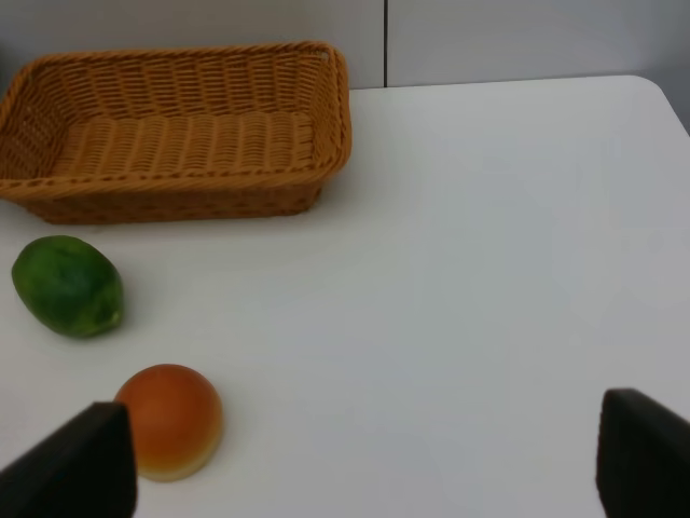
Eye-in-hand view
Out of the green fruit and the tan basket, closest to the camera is the green fruit.
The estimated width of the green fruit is eight centimetres.
